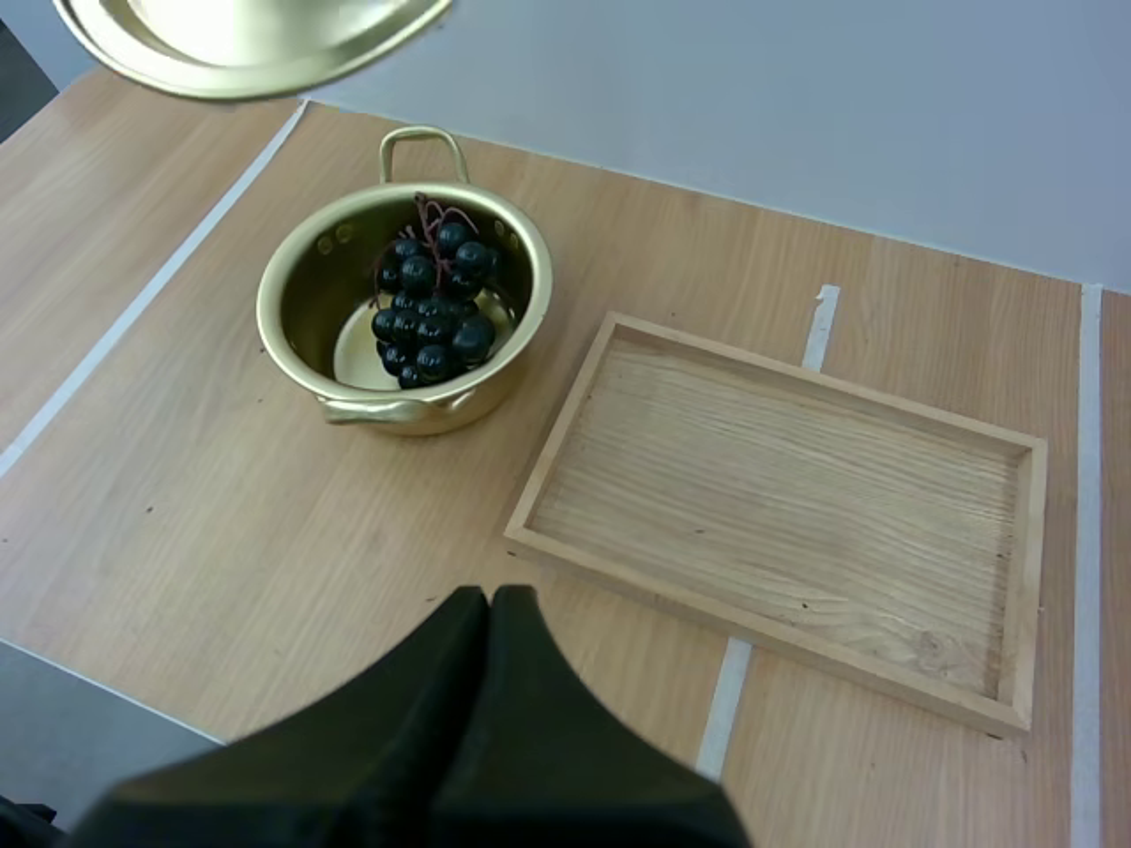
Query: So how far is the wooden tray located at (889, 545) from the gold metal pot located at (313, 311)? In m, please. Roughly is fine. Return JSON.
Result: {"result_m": 0.36}
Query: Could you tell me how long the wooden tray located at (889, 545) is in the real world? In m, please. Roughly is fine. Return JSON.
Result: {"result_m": 0.26}
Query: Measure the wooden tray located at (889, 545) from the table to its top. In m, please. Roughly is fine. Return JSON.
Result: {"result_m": 0.02}
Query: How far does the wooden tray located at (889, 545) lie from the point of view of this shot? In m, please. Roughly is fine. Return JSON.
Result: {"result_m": 0.37}
